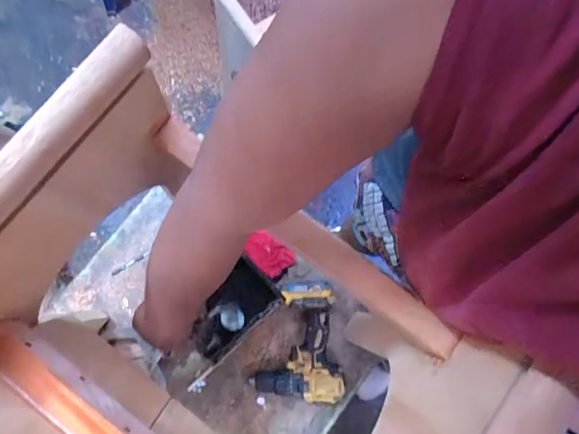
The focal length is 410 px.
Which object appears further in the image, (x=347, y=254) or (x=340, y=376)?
(x=340, y=376)

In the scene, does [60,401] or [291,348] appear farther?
[291,348]

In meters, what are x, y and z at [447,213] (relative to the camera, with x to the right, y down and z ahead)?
(0.102, -0.002, 0.276)

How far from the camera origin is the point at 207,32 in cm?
145.1

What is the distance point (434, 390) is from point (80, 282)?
0.707 metres

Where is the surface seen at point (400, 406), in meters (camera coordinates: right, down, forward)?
(0.121, 0.210, 0.463)

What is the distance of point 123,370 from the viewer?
54.4 cm

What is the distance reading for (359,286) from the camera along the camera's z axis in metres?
0.466

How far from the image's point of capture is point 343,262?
1.532 feet

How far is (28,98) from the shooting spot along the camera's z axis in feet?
4.679

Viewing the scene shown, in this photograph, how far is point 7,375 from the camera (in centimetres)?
38.7

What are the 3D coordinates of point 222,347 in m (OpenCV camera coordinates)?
(-0.128, 0.246, 0.757)

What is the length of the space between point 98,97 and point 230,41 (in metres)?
0.814

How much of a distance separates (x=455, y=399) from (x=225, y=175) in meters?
0.294

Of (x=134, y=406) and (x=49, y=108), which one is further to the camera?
(x=134, y=406)

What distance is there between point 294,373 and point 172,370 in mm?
247

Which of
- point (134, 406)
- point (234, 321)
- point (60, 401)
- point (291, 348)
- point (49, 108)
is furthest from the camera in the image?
point (291, 348)

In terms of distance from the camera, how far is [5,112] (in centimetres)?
137.3

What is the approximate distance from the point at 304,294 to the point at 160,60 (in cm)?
108.5

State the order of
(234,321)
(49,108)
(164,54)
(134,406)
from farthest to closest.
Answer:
(164,54), (234,321), (134,406), (49,108)

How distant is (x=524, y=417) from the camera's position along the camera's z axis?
31.2 cm

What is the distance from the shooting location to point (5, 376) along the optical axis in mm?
386

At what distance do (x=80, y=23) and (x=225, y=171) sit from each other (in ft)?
5.002
